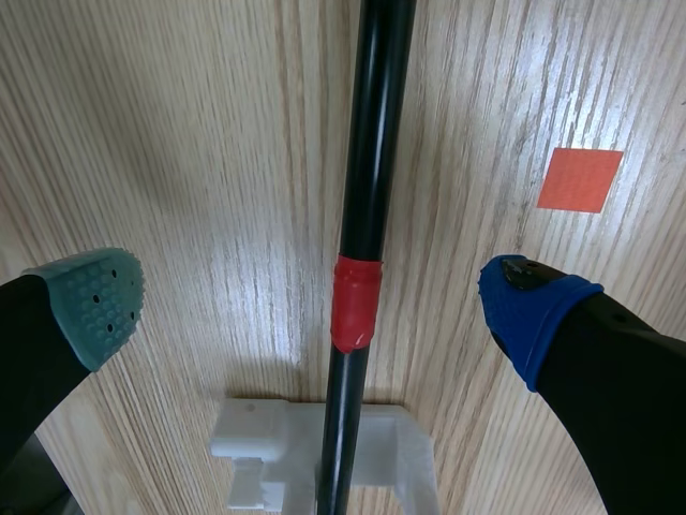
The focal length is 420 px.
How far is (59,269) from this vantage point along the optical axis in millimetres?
85

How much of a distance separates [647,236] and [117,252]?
151 mm

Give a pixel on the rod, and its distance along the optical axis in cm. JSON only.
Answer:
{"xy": [370, 172], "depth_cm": 10.1}

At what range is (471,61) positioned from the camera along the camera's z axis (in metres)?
0.105

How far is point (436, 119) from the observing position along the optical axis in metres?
0.112

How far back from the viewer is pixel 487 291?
0.336ft

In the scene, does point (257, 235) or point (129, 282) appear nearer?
point (129, 282)

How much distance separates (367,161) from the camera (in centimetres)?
10.0

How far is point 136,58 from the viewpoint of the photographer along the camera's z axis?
0.105 metres

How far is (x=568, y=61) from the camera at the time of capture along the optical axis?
0.339 feet

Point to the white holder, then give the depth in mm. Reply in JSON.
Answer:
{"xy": [296, 442], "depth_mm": 158}

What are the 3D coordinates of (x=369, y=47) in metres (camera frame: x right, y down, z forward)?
(0.004, -0.045, 0.091)

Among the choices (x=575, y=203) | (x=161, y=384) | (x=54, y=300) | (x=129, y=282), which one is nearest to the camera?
(x=54, y=300)

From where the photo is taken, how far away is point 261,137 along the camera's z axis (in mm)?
116

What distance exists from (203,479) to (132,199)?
149 mm

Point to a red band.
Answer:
[354, 302]

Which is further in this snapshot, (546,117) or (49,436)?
(49,436)

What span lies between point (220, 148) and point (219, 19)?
0.106ft

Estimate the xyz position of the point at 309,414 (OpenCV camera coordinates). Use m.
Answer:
(-0.016, 0.063, 0.166)

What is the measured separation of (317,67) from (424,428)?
0.488 feet
